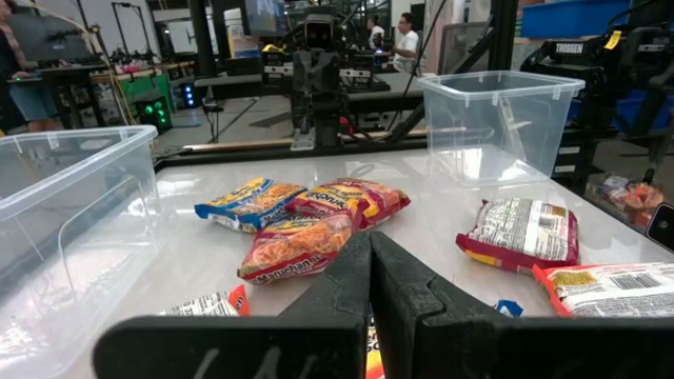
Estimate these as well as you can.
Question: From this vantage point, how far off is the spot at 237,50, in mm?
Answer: 1169

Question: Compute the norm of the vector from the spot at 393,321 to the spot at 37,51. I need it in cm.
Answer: 500.6

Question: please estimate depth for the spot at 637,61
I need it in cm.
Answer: 62.8

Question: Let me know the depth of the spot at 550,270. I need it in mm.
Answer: 306

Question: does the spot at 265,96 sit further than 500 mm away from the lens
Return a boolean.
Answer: true

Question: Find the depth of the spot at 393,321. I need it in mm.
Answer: 77

